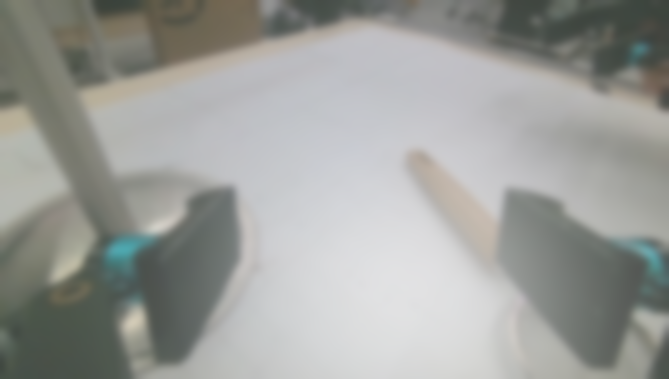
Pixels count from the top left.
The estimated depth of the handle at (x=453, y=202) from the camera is 23.2 cm.
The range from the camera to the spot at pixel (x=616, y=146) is 34.5 cm.
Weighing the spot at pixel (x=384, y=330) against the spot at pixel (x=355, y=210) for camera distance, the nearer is the spot at pixel (x=384, y=330).
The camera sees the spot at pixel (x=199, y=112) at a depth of 32.4 cm.
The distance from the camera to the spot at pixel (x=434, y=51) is 53.0 cm.
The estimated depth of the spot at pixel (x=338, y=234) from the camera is 22.2 cm.
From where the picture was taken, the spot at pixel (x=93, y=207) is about 16.3 cm away.
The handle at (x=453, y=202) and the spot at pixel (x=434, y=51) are 38.0 cm apart.
